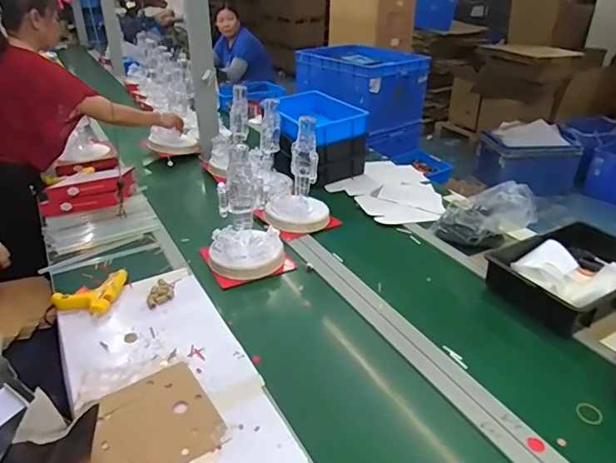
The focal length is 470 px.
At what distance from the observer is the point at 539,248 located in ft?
4.26

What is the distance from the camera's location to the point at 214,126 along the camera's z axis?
6.854ft

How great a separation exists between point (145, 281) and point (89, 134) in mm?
1230

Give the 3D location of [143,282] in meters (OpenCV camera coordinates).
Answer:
(-0.446, 0.139, 1.285)

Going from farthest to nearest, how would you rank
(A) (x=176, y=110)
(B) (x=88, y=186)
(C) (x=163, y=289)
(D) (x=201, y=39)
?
(A) (x=176, y=110)
(D) (x=201, y=39)
(B) (x=88, y=186)
(C) (x=163, y=289)

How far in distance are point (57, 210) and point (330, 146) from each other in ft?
3.20

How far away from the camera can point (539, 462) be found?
821mm

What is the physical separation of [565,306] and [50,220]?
1.52 metres

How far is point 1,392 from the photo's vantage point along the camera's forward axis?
0.81 metres

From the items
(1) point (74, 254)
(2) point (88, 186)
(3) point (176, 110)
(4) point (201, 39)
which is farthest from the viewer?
(3) point (176, 110)

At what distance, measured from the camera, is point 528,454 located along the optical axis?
83.4 centimetres

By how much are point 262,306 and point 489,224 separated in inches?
27.71

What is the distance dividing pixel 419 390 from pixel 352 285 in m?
0.31

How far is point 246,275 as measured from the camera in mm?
1325

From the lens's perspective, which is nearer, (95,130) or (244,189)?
(244,189)

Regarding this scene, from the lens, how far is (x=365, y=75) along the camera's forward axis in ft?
7.87

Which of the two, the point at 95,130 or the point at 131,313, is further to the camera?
the point at 95,130

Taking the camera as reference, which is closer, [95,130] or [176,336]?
[176,336]

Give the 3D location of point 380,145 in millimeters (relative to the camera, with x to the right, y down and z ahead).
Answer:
(402, -476, 2616)

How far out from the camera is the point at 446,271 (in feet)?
4.45

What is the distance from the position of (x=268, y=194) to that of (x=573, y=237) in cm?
96.2

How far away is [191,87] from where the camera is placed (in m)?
2.17

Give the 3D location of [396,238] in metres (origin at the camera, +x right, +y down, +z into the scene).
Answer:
(0.280, 0.022, 1.498)
